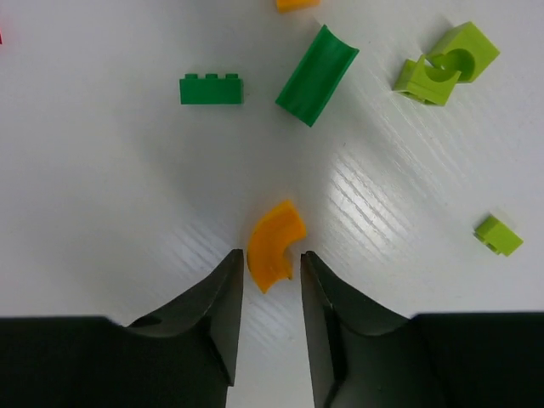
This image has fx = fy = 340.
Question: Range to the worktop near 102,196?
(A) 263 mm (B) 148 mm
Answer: B

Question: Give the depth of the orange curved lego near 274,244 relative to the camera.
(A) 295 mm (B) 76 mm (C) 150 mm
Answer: C

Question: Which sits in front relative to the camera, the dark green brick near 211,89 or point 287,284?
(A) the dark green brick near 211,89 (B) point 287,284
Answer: A

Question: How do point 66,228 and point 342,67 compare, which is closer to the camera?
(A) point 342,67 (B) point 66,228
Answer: A

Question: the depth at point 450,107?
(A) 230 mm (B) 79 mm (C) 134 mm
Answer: C

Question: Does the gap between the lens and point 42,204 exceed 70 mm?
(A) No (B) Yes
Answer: B

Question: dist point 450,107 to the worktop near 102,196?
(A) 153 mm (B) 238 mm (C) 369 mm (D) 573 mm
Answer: A

